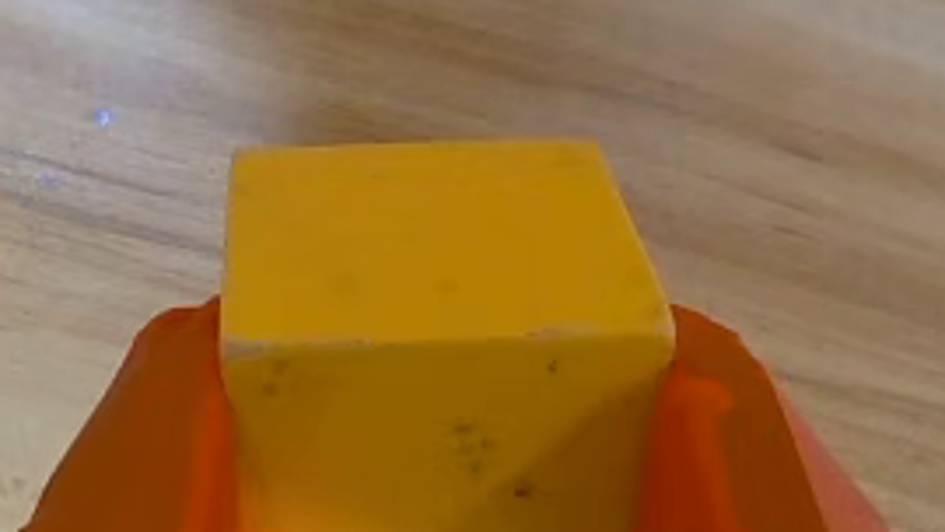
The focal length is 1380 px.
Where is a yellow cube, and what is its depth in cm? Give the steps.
Pixel: (439, 309)
Edge pixels: (231, 400), (657, 385)
Apparent size = √((657 - 231)² + (400 - 385)²) = 426 px
Actual size ≈ 3.9 cm
Depth = focal length · actual size / apparent size = 1380 · 3.9 / 426 = 12.6 cm
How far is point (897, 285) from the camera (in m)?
0.216
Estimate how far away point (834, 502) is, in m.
0.110
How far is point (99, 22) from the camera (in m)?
0.193
